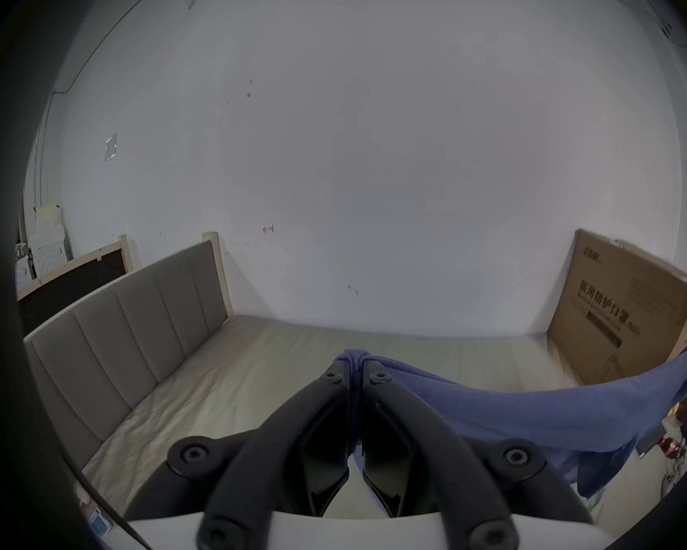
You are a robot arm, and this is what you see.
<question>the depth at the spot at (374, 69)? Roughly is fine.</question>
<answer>0.55 m</answer>
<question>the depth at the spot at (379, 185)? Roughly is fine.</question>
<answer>0.71 m</answer>
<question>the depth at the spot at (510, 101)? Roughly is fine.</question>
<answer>0.48 m</answer>
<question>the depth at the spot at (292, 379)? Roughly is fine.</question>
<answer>0.66 m</answer>
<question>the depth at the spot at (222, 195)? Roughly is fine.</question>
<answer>0.83 m</answer>
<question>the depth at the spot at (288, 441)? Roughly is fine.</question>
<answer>0.05 m</answer>
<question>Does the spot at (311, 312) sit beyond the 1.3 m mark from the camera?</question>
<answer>no</answer>
